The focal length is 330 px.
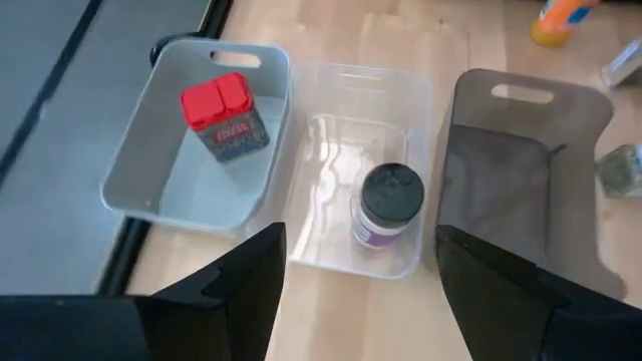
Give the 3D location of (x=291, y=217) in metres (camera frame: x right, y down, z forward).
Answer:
(-0.035, 0.035, 0.346)

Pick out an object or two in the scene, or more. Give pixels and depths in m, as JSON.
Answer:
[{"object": "dark tray", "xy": [522, 171], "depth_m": 0.353}]

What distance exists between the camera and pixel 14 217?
119.9 cm

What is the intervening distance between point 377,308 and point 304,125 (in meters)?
0.217

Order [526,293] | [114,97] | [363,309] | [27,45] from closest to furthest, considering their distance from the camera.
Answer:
[526,293], [363,309], [114,97], [27,45]

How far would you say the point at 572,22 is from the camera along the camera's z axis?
380 mm

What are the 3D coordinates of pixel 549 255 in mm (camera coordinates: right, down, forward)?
(223, 70, 318)

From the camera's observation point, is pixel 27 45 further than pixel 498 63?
Yes

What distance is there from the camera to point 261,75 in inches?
14.43

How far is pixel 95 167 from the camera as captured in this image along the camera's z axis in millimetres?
1275

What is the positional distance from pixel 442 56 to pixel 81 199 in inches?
53.94

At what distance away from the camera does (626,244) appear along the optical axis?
1.049ft

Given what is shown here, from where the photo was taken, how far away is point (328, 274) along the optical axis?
0.322 m

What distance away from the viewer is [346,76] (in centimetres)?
33.0

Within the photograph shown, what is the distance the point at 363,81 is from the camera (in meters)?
0.331

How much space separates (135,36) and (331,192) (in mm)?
1657

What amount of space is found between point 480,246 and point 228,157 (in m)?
0.319

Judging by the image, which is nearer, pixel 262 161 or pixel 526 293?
pixel 526 293
